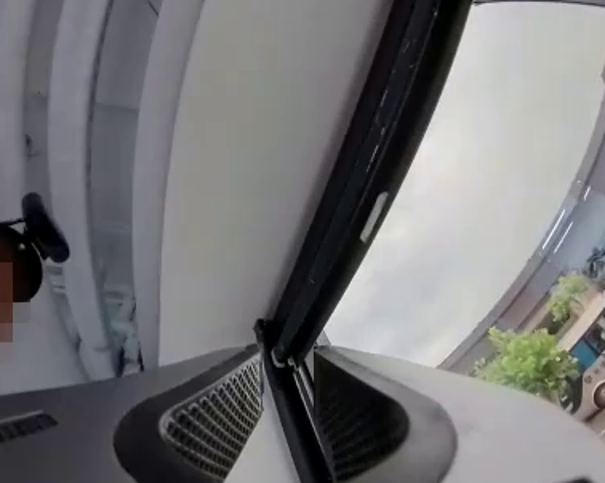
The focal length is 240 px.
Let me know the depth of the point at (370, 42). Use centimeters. That's 30.8 centimeters.
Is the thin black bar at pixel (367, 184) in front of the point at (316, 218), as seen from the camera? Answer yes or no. yes
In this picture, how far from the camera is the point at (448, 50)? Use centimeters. Around 21.0 centimeters.
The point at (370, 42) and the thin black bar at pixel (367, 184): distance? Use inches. Around 9.3 inches, point to point.
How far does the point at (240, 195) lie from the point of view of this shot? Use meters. Its depth is about 0.383 meters.
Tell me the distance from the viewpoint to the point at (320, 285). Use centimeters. 39.6 centimeters, roughly.
